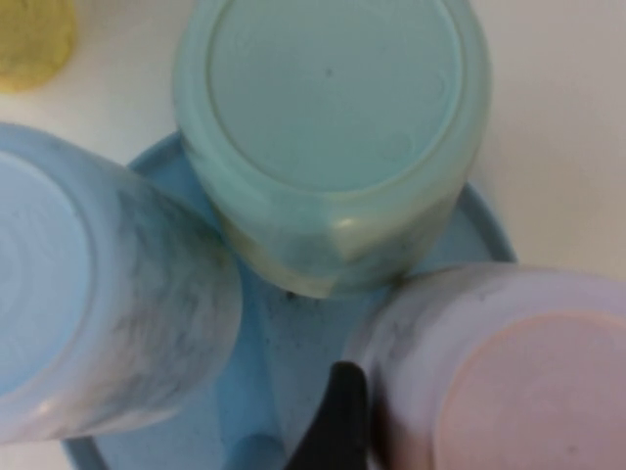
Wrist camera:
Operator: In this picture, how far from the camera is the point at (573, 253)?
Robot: 256 millimeters.
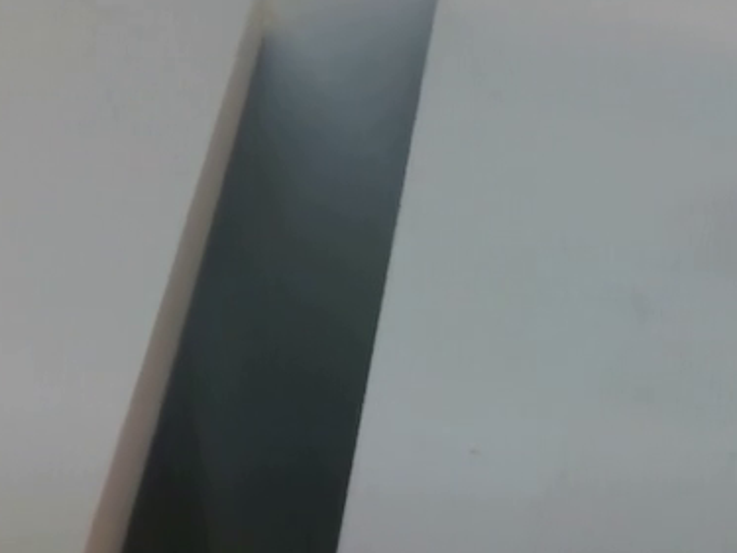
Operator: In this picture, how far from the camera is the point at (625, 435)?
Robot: 360 millimeters.
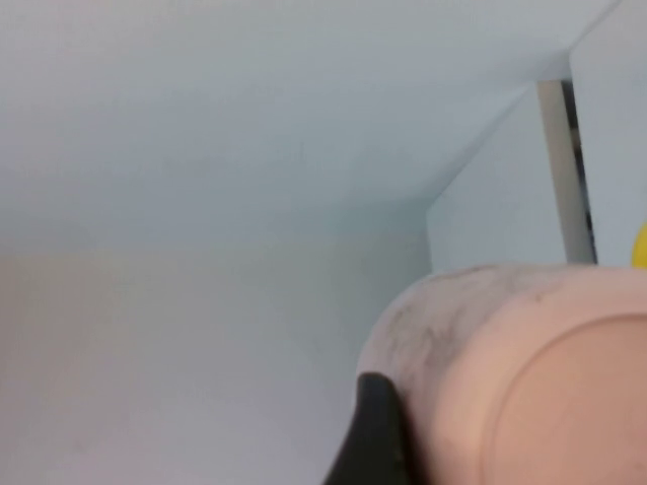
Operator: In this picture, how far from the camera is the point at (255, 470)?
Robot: 1442 millimeters.
